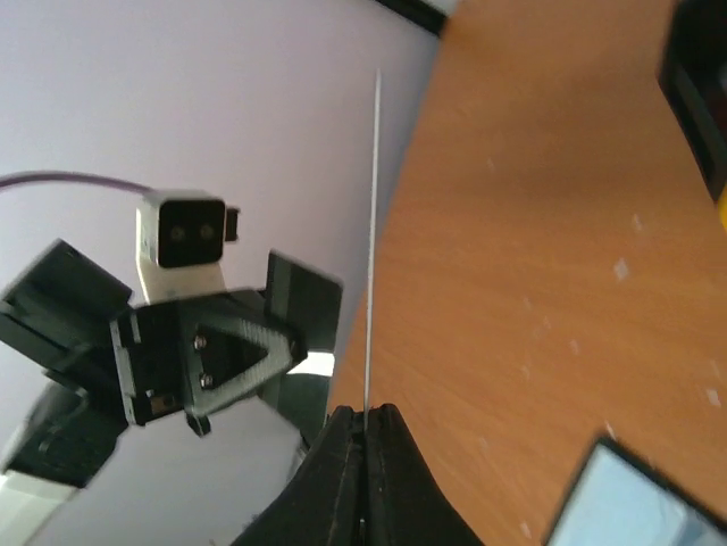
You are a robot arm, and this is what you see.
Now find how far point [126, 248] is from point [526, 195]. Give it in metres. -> About 0.553 m
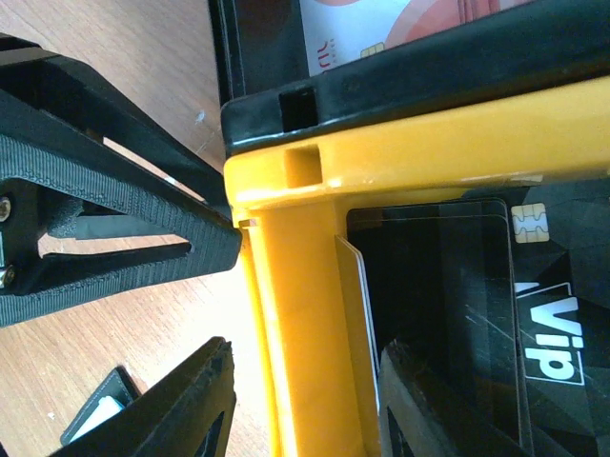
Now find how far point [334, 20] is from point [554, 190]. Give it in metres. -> About 0.085 m
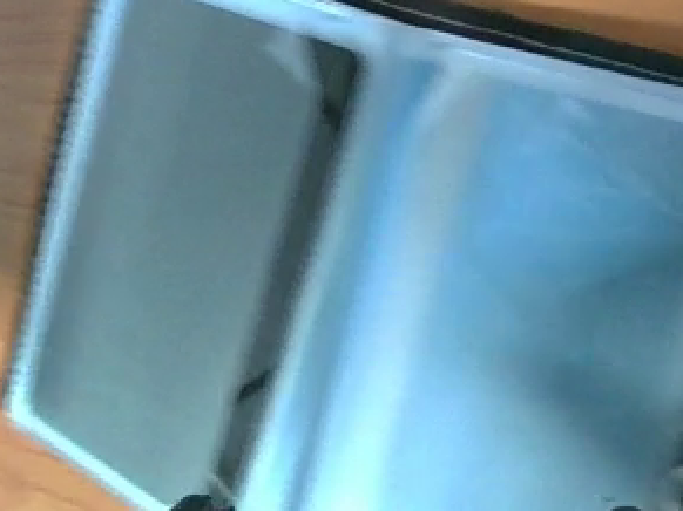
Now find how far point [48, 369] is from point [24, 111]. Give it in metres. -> About 0.058 m
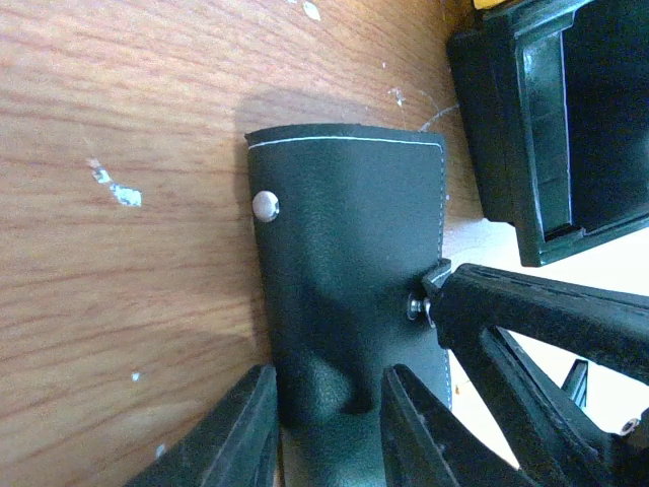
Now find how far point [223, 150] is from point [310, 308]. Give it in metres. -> About 0.040 m
